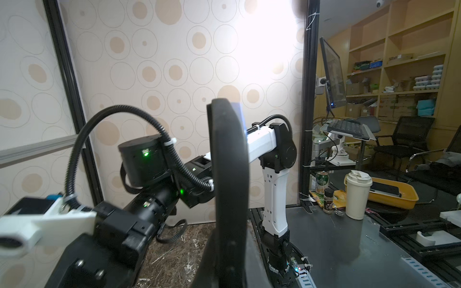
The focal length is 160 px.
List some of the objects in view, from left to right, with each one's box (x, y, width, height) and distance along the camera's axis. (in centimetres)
green can: [316, 171, 13, 24], 92.1 cm
black monitor: [320, 37, 26, 73], 60.2 cm
small dark bottle: [323, 188, 11, 26], 78.1 cm
black keyboard: [327, 119, 38, 20], 71.7 cm
yellow plastic tray: [344, 177, 75, 33], 94.4 cm
white travel cup: [345, 170, 28, 50], 68.2 cm

